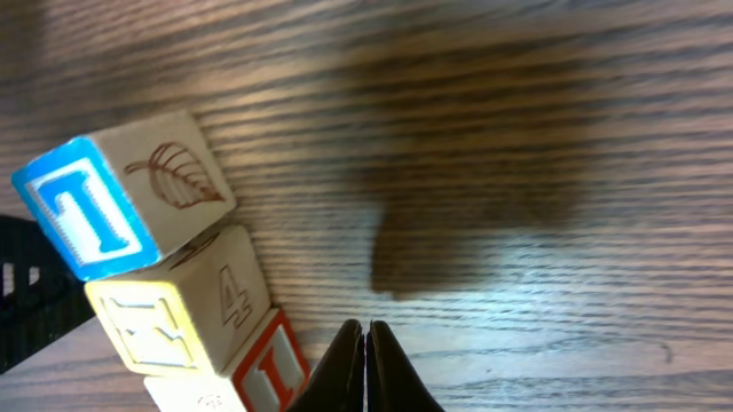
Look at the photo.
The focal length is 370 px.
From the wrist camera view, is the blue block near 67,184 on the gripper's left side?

yes

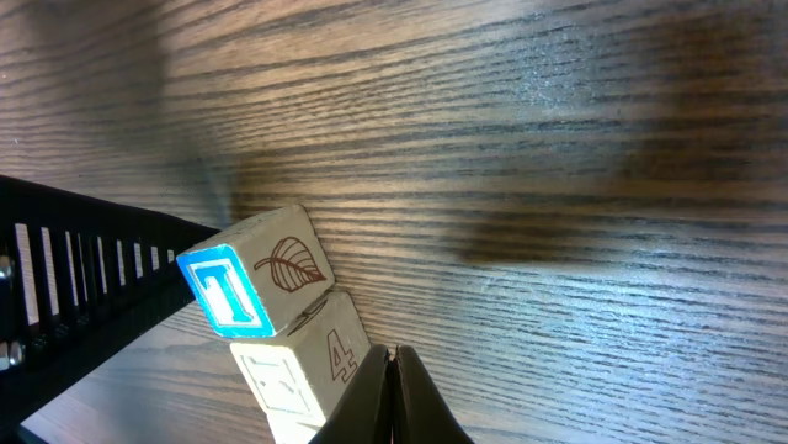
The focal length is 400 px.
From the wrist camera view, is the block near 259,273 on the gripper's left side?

yes

